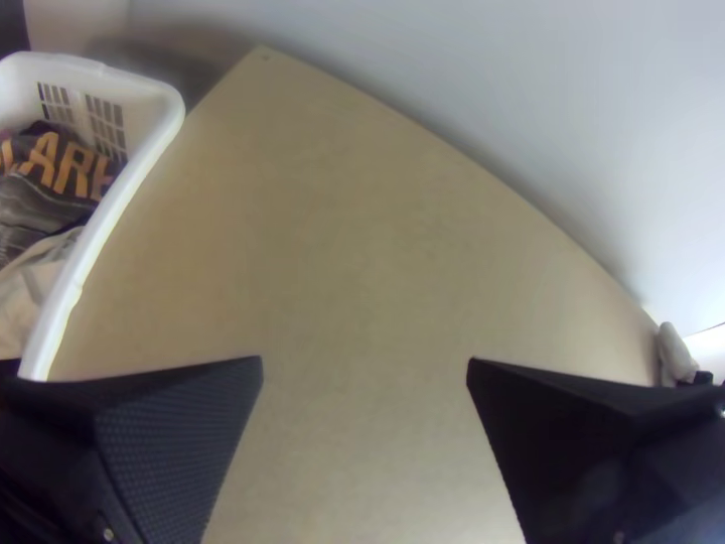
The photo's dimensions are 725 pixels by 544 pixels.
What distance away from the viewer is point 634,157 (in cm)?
44.5

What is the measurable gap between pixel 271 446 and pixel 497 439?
0.722 feet

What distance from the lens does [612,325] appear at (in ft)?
1.75

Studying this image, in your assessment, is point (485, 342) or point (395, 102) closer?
point (485, 342)

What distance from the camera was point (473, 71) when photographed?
1.452 feet

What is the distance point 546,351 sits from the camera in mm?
419

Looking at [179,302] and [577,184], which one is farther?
[577,184]

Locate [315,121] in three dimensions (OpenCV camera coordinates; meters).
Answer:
(-0.055, -0.178, 0.381)

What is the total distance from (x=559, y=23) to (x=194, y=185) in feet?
1.62

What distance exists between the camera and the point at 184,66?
566mm

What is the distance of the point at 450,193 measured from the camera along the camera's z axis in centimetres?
43.4

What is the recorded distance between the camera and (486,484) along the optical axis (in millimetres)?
316

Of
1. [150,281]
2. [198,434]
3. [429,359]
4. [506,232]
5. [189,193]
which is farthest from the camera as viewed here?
[506,232]

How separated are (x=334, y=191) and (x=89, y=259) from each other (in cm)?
25.0

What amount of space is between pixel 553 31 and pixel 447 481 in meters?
0.57

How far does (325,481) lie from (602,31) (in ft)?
2.04

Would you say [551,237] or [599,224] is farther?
[599,224]

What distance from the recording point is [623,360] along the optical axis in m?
0.52

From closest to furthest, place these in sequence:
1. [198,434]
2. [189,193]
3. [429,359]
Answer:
[198,434], [189,193], [429,359]

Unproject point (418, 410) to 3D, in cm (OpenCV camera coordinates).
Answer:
(5.4, 13.3, 31.4)

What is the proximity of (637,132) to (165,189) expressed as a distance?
2.186 ft

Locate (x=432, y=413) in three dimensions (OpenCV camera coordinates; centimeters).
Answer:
(6.9, 14.0, 31.9)

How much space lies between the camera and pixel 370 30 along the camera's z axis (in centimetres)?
43.1
